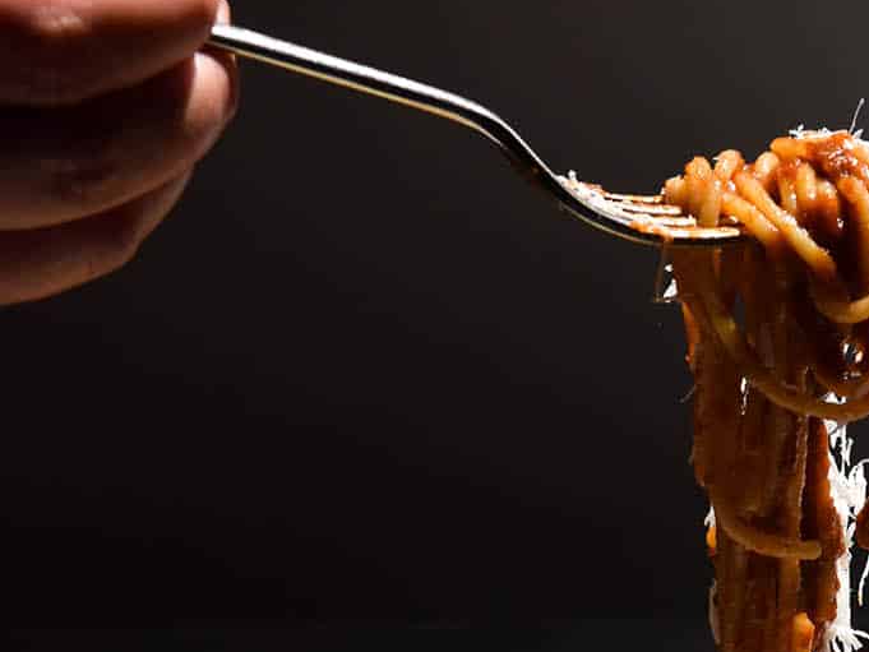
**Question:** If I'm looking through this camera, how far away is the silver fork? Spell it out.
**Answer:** six hundred twenty-one millimetres

